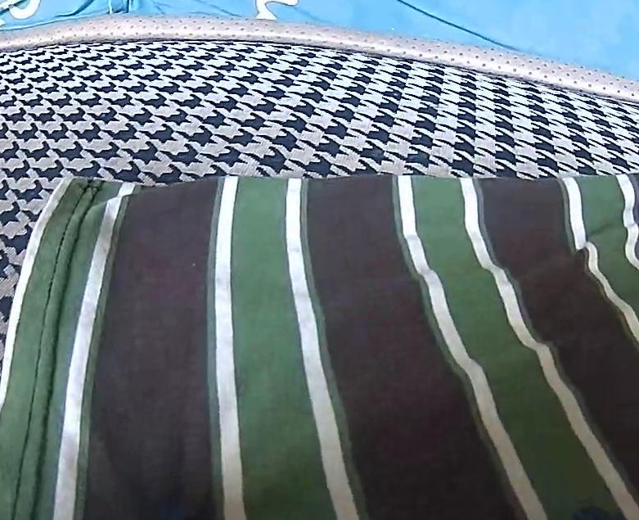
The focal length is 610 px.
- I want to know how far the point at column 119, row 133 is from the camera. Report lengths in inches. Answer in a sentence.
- The depth is 14 inches.
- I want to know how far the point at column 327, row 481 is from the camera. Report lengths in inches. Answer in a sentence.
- The depth is 6 inches.
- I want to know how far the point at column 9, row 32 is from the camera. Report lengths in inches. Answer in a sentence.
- The depth is 21 inches.
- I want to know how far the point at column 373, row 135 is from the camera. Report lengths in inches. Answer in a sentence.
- The depth is 14 inches.
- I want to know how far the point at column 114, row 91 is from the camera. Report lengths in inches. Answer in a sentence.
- The depth is 16 inches.
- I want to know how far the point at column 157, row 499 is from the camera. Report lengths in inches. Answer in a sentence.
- The depth is 6 inches.
